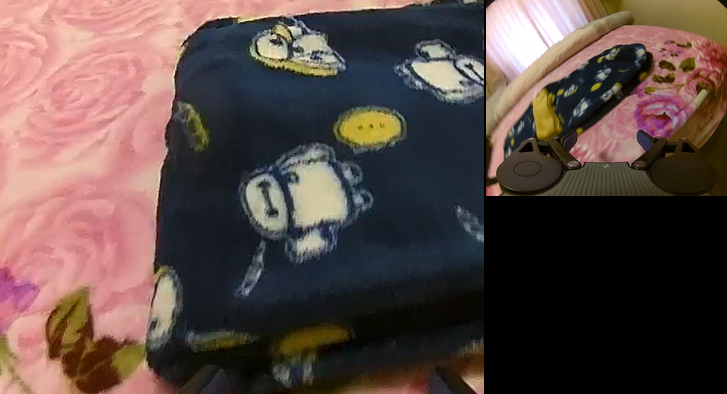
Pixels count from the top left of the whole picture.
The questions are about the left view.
the spot at x=171, y=77 / the folded navy fleece garment at x=436, y=154 distance	20.8 cm.
estimated depth of the spot at x=379, y=122	25.1 cm.
the spot at x=171, y=77 observed depth	38.2 cm.
real distance the spot at x=379, y=122 to the spot at x=31, y=207	19.8 cm.
depth to the spot at x=31, y=207	30.9 cm.
